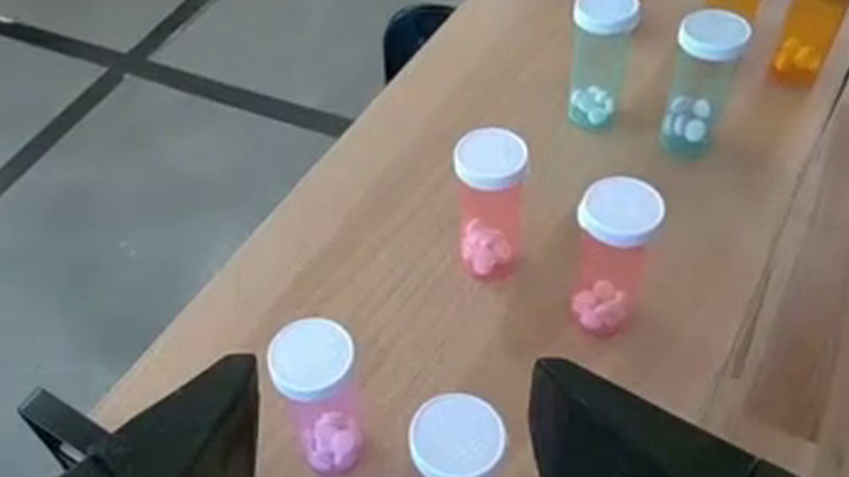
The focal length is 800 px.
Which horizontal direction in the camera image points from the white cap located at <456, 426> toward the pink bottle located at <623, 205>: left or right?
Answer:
right
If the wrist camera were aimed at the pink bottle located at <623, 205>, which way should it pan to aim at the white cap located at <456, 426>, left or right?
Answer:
left
